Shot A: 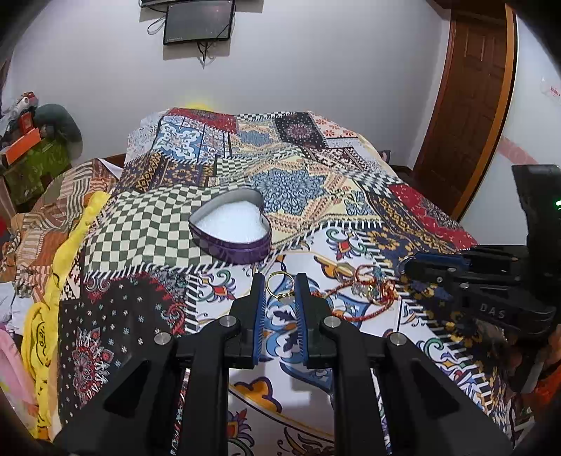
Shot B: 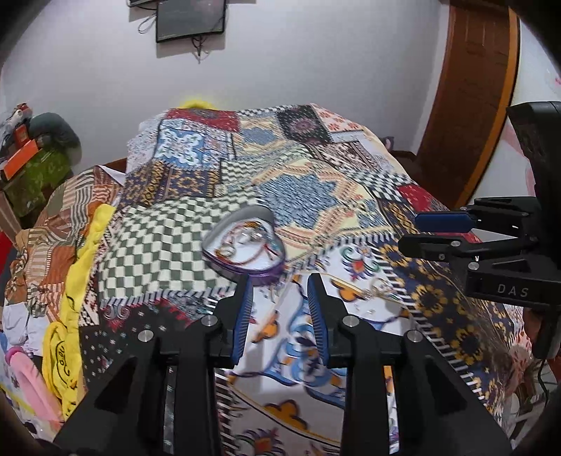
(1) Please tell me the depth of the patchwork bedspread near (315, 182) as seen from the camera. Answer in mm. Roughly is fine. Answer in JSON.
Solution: {"value_mm": 362}
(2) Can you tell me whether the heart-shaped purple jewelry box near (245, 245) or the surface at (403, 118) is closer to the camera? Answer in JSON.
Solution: {"value": "heart-shaped purple jewelry box near (245, 245)"}
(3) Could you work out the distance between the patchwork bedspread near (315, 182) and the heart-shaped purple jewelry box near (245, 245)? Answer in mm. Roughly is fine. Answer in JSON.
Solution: {"value_mm": 176}
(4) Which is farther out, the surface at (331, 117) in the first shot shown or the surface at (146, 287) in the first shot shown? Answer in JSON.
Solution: {"value": "surface at (331, 117) in the first shot shown"}
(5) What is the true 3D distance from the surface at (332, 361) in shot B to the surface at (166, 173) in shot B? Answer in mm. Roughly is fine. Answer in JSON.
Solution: {"value_mm": 457}
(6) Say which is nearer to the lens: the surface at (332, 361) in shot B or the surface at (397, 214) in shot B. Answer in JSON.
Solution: {"value": "surface at (332, 361) in shot B"}
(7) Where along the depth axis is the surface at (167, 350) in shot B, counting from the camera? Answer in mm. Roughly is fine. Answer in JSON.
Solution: {"value_mm": 61}
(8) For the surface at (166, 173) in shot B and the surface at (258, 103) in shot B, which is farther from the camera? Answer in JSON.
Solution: {"value": "surface at (258, 103) in shot B"}
